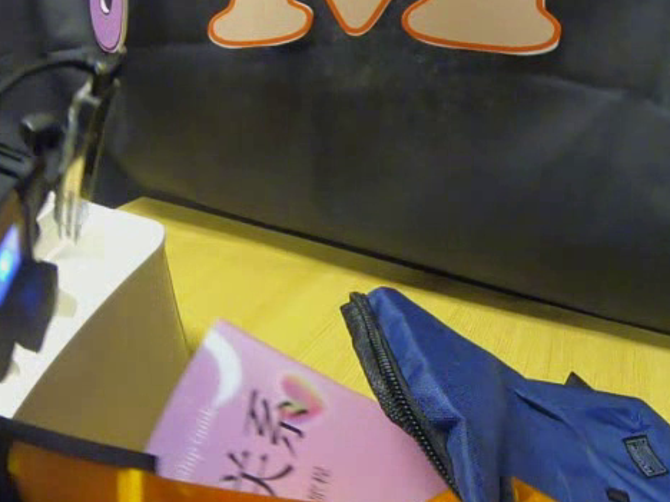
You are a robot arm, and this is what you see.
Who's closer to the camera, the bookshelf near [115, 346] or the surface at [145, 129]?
bookshelf near [115, 346]
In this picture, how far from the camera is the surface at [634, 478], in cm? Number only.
27
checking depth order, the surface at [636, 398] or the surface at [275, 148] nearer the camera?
surface at [636, 398]
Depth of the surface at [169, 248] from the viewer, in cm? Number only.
67
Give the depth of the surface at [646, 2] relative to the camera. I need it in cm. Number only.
29
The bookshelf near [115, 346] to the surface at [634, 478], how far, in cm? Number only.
42
